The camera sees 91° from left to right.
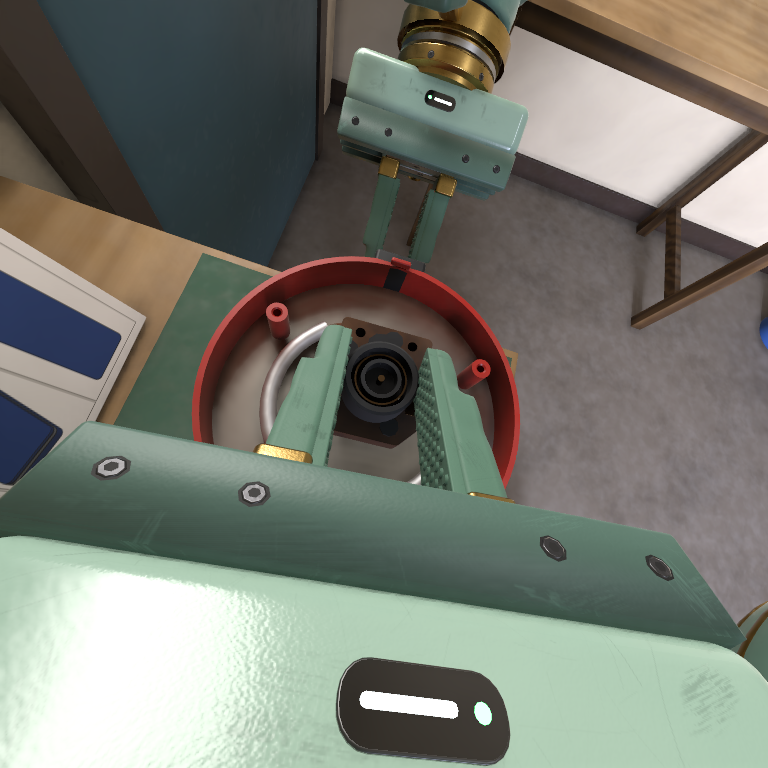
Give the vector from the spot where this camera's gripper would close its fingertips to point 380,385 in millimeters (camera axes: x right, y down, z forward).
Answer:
(-1, 11, -1)

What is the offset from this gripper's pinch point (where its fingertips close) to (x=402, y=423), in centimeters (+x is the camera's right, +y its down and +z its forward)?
(0.8, 2.7, 0.5)

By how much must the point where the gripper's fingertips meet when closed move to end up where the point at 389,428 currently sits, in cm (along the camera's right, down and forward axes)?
(0.2, 2.8, 0.2)

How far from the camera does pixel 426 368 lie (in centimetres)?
14.2

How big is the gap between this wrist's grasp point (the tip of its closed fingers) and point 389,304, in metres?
0.072

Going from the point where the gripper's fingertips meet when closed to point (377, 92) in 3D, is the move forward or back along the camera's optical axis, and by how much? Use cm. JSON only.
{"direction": "forward", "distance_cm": 7.0}

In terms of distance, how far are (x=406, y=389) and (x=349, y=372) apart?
0.084ft

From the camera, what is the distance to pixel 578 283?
151.7 cm

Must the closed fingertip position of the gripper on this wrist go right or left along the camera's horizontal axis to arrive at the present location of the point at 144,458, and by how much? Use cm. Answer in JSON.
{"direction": "left", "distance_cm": 3.7}

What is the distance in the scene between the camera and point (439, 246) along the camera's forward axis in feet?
4.725

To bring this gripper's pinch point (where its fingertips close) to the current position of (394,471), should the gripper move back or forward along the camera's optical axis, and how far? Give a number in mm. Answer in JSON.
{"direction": "forward", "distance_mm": 37}

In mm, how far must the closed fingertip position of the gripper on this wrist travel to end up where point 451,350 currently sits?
73

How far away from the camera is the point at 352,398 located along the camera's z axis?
140 mm

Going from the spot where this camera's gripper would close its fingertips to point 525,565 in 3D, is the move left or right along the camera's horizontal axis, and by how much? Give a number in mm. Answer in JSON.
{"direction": "right", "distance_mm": 23}

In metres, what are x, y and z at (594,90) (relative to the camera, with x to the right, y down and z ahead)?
(0.713, -0.994, 1.270)

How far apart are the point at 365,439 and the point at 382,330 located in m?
0.049

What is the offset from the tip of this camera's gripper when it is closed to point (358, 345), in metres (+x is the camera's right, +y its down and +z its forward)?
(-0.011, -0.007, 0.011)

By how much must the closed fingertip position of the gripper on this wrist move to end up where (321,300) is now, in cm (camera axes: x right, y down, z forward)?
(-3.5, -3.6, 5.5)

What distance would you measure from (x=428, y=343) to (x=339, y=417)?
53 millimetres

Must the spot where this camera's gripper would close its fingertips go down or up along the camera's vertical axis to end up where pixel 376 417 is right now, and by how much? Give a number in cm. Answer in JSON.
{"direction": "down", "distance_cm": 2.3}
